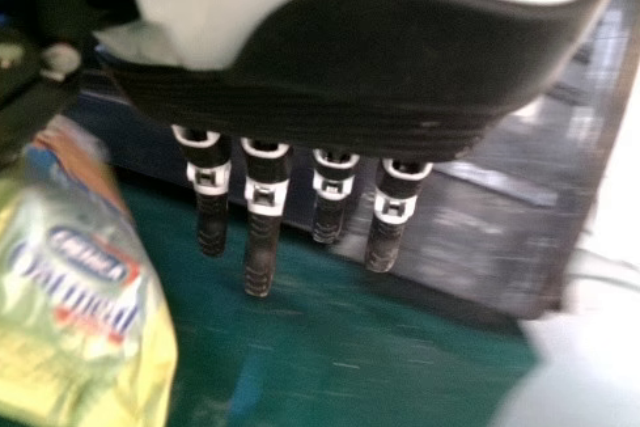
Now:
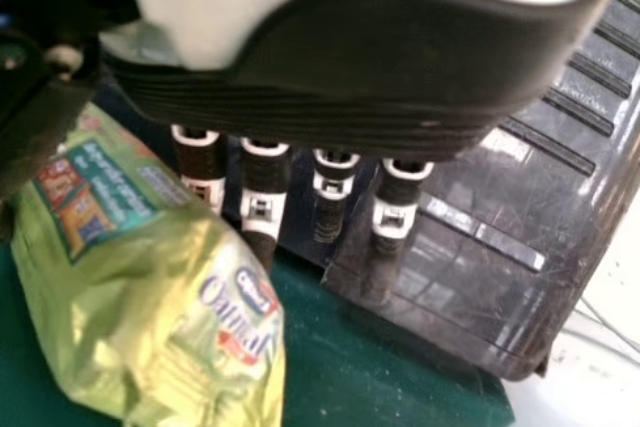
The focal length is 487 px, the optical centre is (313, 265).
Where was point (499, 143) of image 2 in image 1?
hidden
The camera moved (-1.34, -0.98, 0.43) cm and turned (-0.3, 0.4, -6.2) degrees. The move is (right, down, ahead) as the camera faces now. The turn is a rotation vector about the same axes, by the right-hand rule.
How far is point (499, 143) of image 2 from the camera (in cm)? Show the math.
Same point in image 1: hidden, so can't triangulate
Depth by eye ≈ 18.4 cm
